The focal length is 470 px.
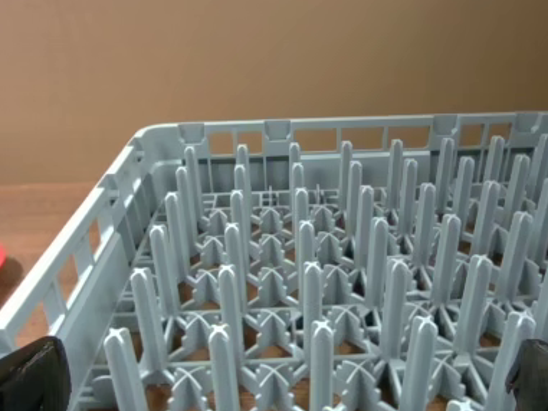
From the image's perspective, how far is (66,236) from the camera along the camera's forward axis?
1.006 ft

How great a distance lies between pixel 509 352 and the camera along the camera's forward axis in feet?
0.898

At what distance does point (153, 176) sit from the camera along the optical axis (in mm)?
500

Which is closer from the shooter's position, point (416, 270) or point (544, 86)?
point (416, 270)

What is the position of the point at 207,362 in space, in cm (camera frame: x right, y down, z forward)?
(-4.4, 10.5, 31.6)

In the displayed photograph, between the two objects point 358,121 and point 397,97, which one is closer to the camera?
point 358,121

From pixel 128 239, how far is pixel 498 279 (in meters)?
0.319

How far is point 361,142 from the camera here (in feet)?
1.772

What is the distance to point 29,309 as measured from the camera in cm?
25.4

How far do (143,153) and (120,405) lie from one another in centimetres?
28.3

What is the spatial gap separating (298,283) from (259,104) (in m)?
0.279

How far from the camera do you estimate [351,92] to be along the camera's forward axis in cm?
59.2

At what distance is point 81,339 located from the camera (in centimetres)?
31.2

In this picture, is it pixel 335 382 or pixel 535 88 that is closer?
pixel 335 382

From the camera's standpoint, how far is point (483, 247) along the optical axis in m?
0.410

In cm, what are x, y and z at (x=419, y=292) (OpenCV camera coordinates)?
(11.6, 6.9, 37.1)

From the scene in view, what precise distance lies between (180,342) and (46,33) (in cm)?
41.6
